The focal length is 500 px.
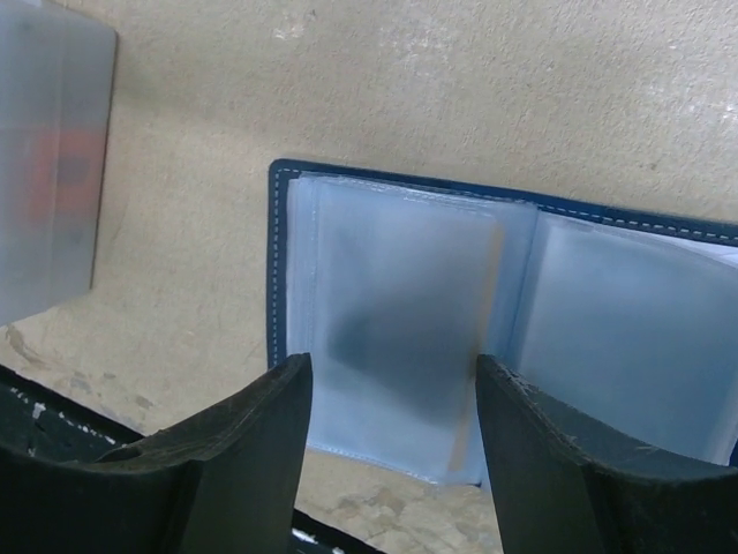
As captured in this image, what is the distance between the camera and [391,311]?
0.154m

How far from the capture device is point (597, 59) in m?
0.124

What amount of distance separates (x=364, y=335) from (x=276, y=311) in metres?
0.036

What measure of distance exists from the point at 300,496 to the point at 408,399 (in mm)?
80

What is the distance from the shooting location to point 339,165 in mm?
158

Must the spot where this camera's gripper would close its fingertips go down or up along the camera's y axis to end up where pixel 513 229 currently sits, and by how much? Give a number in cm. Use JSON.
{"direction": "up", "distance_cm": 4.2}

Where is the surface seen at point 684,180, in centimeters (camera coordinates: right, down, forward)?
(8.2, -2.5, 12.4)

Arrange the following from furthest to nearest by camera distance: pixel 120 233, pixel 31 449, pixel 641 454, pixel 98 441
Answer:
pixel 31 449
pixel 98 441
pixel 120 233
pixel 641 454

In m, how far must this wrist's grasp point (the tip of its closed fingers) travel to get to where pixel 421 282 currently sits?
0.028

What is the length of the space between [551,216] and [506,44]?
0.155ft

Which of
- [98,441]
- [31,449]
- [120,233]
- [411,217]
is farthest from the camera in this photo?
[31,449]

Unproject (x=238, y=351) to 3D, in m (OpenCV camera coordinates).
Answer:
(-0.050, 0.029, 0.196)

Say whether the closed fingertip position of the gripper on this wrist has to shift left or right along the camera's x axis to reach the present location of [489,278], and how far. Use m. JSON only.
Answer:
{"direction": "right", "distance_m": 0.027}

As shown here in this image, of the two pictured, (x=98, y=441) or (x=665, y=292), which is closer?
(x=665, y=292)

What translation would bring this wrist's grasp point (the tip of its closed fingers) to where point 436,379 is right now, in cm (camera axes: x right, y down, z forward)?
(1.4, 0.4, 0.9)

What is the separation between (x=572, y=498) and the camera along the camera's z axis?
67 millimetres

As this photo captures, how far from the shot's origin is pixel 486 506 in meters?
0.176

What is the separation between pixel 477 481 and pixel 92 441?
182 mm

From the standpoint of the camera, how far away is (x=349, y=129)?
0.153 meters

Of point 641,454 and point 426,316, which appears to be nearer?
point 641,454

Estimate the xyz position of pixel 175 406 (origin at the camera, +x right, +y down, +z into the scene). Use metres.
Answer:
(-0.082, 0.056, 0.218)

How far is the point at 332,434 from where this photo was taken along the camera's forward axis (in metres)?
0.177

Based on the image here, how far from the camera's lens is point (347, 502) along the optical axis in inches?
7.84

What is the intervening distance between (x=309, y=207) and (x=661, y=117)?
99mm

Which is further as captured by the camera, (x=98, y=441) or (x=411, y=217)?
(x=98, y=441)

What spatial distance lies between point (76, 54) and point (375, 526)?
0.198 m

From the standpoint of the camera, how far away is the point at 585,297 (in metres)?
0.134
